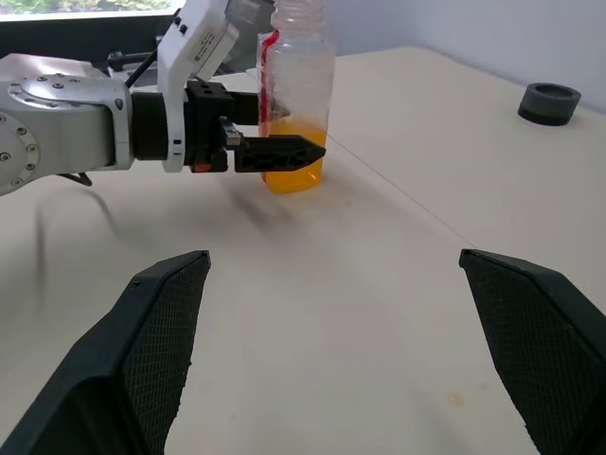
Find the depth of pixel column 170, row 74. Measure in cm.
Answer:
23.8 cm
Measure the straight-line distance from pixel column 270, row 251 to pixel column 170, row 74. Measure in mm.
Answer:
139 mm
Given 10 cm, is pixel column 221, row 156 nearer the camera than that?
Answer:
nope
